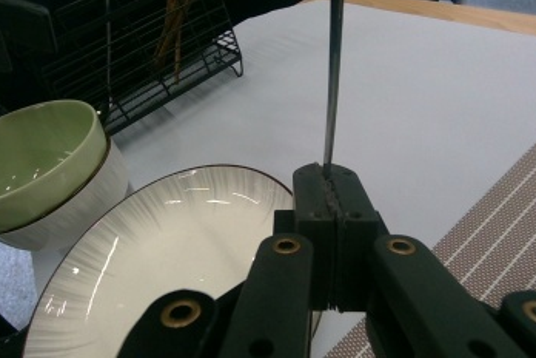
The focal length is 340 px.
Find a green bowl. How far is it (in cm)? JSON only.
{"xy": [36, 150], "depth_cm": 30.4}
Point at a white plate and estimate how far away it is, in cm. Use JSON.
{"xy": [174, 239], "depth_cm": 25.4}
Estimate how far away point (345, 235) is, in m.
0.080
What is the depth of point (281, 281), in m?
0.061
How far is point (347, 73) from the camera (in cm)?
37.7
